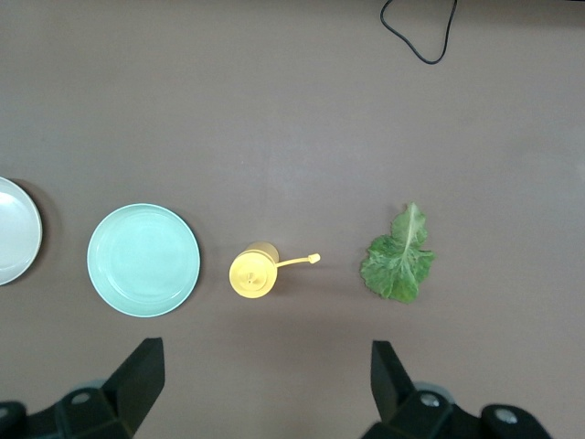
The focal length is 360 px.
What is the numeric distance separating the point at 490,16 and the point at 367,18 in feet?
0.693

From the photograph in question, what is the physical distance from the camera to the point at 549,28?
604 mm

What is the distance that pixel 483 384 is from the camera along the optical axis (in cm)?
62.5

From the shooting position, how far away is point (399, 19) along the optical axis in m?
0.610

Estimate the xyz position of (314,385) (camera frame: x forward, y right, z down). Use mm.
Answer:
(634, 36, 296)

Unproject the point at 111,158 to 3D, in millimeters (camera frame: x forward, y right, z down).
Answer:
(632, -330, -112)

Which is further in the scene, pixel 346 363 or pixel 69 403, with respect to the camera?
pixel 346 363

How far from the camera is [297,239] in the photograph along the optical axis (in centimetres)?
62.7

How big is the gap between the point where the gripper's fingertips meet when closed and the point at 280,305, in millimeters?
476

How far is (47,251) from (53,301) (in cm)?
9.3

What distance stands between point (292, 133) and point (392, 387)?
1.798ft

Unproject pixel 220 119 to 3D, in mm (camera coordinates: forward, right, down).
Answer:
(624, -131, -180)

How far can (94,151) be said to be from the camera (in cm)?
63.2

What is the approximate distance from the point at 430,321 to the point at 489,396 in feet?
0.563

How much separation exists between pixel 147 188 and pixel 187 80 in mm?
206

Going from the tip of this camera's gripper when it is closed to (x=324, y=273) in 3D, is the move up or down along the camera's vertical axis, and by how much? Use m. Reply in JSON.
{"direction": "down", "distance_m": 0.034}

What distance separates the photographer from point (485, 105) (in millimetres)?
611

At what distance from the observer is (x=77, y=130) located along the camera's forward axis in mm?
632

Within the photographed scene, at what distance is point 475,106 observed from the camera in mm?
612

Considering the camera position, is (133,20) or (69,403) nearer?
(69,403)

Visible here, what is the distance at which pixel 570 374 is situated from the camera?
62.1cm

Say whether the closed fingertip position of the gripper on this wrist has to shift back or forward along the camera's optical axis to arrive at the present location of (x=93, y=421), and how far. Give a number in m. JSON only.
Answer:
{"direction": "back", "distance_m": 0.068}

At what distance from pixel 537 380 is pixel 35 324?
0.915 metres

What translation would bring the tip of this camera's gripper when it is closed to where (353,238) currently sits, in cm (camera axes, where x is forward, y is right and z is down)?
(46.1, 11.4, -2.9)
